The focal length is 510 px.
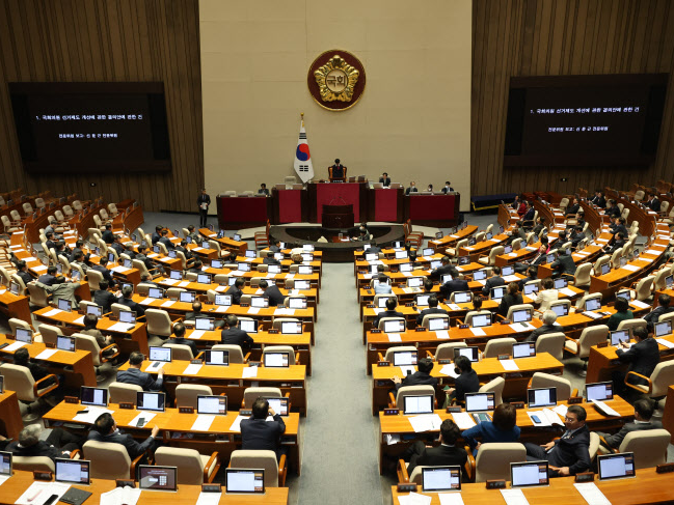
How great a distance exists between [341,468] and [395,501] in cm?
194

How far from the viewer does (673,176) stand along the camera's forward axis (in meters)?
21.6

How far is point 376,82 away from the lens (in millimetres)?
20337

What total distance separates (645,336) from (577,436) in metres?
2.76

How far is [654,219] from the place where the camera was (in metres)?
15.6

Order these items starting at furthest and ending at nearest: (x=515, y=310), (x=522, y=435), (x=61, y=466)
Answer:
(x=515, y=310)
(x=522, y=435)
(x=61, y=466)

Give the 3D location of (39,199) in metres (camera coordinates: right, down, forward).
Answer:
(-11.53, -2.06, 19.82)

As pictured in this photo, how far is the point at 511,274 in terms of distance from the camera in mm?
11285

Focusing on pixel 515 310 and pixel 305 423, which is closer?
pixel 305 423

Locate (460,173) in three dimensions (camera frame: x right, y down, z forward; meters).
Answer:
(5.11, -3.27, 21.23)

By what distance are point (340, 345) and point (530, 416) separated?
4488 millimetres

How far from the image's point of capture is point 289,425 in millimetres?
5790

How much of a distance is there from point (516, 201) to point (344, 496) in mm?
15945

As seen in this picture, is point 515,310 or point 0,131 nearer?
point 515,310

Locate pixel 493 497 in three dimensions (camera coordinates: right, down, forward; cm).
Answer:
(137, 215, 450)

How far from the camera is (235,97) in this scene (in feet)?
66.9

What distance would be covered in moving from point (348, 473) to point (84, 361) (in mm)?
4279

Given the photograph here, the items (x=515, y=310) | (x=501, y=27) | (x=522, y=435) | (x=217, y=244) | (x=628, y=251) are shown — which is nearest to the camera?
(x=522, y=435)

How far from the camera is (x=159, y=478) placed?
184 inches

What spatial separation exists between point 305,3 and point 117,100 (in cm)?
851

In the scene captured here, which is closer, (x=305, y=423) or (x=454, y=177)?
(x=305, y=423)

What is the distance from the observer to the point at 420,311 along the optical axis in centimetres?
938

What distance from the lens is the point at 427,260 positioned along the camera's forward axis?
42.2ft
